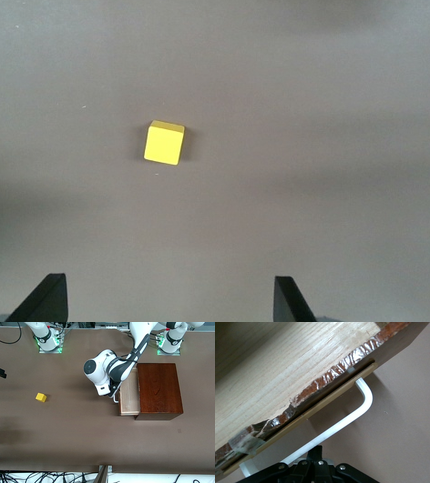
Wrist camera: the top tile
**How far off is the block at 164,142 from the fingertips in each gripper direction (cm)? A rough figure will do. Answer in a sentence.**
The block at 164,142 is 3 centimetres to the left, 4 centimetres up and 35 centimetres forward.

